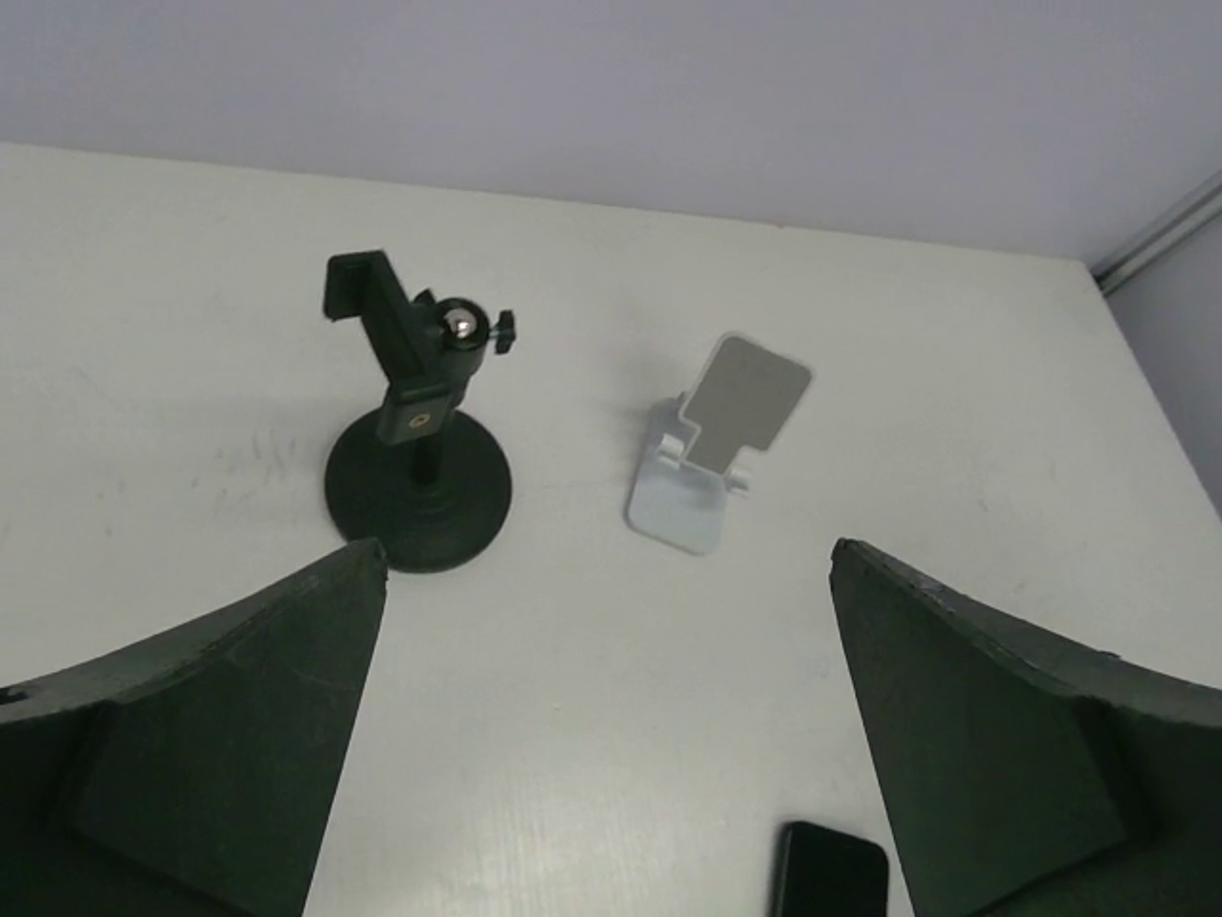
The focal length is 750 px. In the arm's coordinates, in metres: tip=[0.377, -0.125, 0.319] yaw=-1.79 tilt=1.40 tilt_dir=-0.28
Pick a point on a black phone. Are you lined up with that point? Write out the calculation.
Black phone: at (829, 870)
Going straight down, the gripper lands at: (429, 758)
Offset right in the picture ≈ 0.236 m
Offset up in the picture ≈ -0.054 m
Picture right, in the arm's axes = (cos(yaw), sin(yaw)) = (cos(-1.79), sin(-1.79)) = (-0.217, -0.976)
Picture up, in the arm's axes = (-sin(yaw), cos(yaw)) = (0.976, -0.217)
Move = offset right * picture right + offset up * picture up = 0.236 * (-0.217, -0.976) + (-0.054) * (0.976, -0.217) = (-0.104, -0.219) m
Target = tip + move = (0.377, -0.125) + (-0.104, -0.219) = (0.273, -0.344) m
Length of the move = sqrt((-0.104)^2 + (-0.219)^2) = 0.242 m
Lined up (within 0.02 m)? 0.242 >= 0.02, so no
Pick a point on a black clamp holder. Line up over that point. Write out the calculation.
Black clamp holder: at (417, 476)
Going straight down, the gripper lands at: (429, 758)
Offset right in the picture ≈ -0.027 m
Offset up in the picture ≈ 0.150 m
Picture right, in the arm's axes = (cos(yaw), sin(yaw)) = (cos(-1.79), sin(-1.79)) = (-0.217, -0.976)
Picture up, in the arm's axes = (-sin(yaw), cos(yaw)) = (0.976, -0.217)
Move = offset right * picture right + offset up * picture up = -0.027 * (-0.217, -0.976) + 0.150 * (0.976, -0.217) = (0.152, -0.006) m
Target = tip + move = (0.377, -0.125) + (0.152, -0.006) = (0.529, -0.131) m
Length of the move = sqrt(0.152^2 + (-0.006)^2) = 0.152 m
Lined up to begin with (within 0.02 m)? 0.152 >= 0.02, so no
